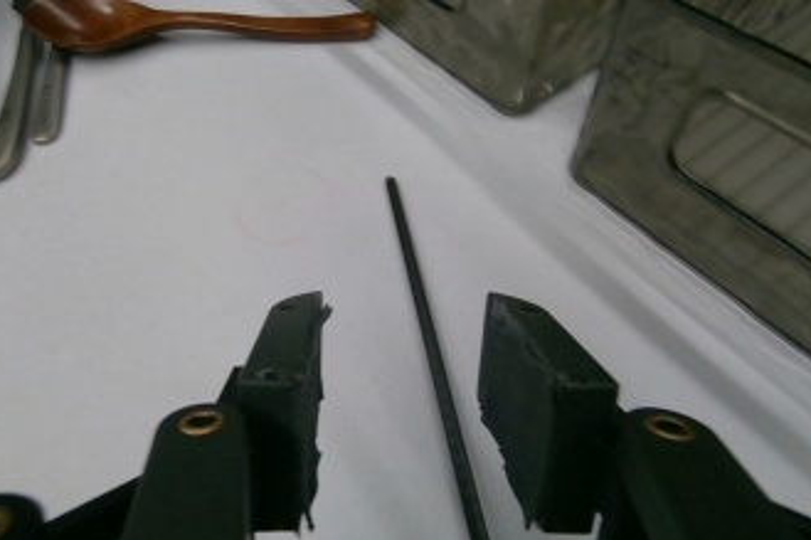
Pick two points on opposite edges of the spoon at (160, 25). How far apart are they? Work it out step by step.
Actual size ≈ 17.7 cm
Edge pixels: (28, 25), (373, 25)
Size in pixels = 373 − 28 = 345 px
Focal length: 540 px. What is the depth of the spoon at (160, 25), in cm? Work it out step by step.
Distance = focal length × actual size / size in pixels = 540 × 17.7 / 345 = 27.7 cm
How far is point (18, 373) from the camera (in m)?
0.19
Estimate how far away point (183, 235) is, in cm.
21.5
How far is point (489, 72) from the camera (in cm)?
21.9
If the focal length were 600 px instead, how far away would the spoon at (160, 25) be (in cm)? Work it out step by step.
Distance = focal length × actual size / size in pixels = 600 × 17.7 / 345 = 30.8 cm
